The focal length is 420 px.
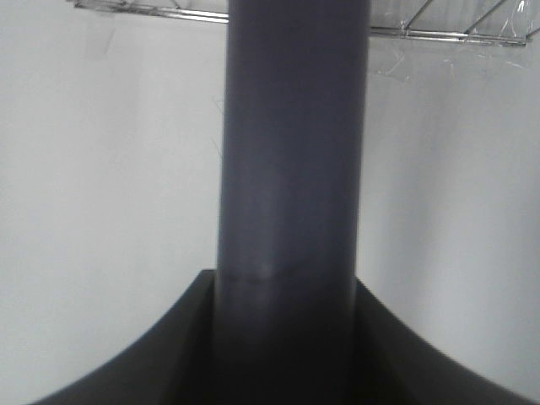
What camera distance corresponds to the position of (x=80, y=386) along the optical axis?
6.4cm

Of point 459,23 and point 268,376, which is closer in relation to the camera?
point 268,376

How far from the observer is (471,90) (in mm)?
280

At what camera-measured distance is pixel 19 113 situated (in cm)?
31.1

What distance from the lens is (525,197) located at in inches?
11.29

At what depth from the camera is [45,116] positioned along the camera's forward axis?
310 millimetres

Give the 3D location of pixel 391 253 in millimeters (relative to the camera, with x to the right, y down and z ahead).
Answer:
(86, 47, 301)

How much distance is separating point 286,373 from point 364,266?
231 millimetres

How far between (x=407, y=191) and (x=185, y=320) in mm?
237

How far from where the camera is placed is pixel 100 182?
12.34 inches

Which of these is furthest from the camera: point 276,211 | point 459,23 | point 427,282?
point 427,282

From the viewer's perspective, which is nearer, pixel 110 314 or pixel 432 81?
pixel 432 81

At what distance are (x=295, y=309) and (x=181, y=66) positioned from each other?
0.248 meters

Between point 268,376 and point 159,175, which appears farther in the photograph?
point 159,175

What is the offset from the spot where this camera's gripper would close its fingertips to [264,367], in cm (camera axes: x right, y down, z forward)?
(-0.1, 0.4, -3.7)

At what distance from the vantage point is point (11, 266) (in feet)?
1.085

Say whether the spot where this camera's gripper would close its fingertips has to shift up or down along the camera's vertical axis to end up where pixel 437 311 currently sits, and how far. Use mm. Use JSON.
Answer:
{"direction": "down", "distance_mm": 57}

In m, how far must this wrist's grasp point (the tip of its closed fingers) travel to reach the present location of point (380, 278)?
0.203

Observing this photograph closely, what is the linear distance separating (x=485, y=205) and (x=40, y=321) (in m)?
0.344

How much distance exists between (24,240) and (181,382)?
0.312m

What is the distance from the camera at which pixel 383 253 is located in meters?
0.302

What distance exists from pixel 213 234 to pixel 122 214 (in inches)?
2.75

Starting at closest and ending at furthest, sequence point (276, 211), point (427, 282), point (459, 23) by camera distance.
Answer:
point (276, 211) → point (459, 23) → point (427, 282)

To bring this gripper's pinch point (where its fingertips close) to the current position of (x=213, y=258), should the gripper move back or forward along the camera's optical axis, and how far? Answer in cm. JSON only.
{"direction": "forward", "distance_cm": 19.4}

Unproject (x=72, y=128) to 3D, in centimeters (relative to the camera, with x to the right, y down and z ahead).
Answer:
(-14.3, -4.3, 30.9)

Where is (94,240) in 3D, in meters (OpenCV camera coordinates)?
(-0.133, 0.040, 0.321)

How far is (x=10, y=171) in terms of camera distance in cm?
31.9
